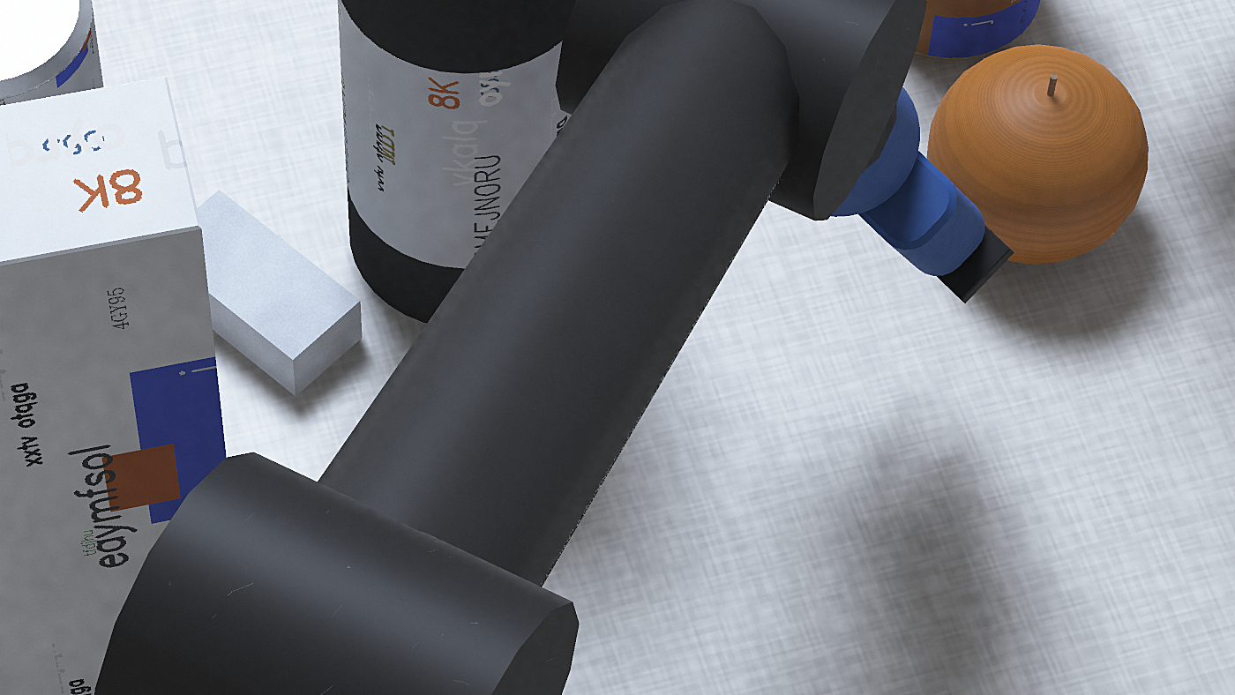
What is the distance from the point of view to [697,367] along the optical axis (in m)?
1.357

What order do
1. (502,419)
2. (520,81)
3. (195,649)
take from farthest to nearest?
(520,81), (502,419), (195,649)

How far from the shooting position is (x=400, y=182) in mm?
1295

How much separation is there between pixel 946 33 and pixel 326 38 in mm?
238

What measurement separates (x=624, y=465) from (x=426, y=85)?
172 millimetres

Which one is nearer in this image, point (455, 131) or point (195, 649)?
point (195, 649)

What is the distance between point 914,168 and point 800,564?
0.184m

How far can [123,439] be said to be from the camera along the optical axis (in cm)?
109.1

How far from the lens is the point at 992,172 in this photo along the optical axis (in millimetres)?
1334

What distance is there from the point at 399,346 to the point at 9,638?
0.776 ft

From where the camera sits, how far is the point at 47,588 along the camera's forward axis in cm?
115.1

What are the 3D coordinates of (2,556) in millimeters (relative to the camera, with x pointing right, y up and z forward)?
(-186, -64, 1129)

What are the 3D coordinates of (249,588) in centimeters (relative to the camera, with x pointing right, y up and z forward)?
(-8.1, -5.3, 81.6)

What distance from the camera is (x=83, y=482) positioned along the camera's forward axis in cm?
110.5

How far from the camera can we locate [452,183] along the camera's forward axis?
128.6 cm

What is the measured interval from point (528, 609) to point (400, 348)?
541mm

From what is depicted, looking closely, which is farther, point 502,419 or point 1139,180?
point 1139,180

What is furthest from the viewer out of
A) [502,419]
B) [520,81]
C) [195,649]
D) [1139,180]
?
[1139,180]

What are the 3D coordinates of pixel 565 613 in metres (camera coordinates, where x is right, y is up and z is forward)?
(-0.012, -0.060, 0.839)

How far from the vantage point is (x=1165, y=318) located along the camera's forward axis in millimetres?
1375

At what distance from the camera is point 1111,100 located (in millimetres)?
1343

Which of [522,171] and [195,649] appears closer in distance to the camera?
[195,649]
